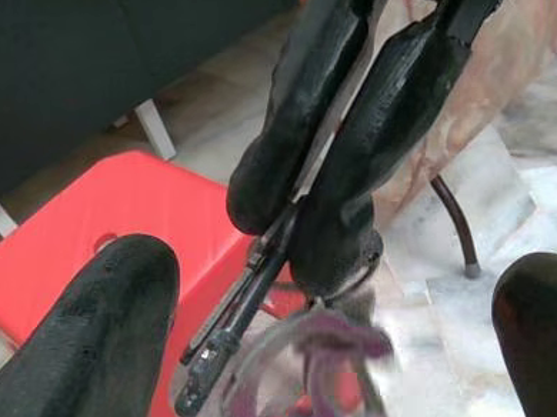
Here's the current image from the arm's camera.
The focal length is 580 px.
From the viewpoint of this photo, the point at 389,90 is 4.7in away.
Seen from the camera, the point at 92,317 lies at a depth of 2.8in.
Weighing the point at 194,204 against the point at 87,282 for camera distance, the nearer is the point at 87,282.
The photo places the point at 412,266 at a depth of 41.5in.
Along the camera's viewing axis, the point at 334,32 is 4.8in out.
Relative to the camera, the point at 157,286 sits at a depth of 3.7in.
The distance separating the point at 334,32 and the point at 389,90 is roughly 0.7in.
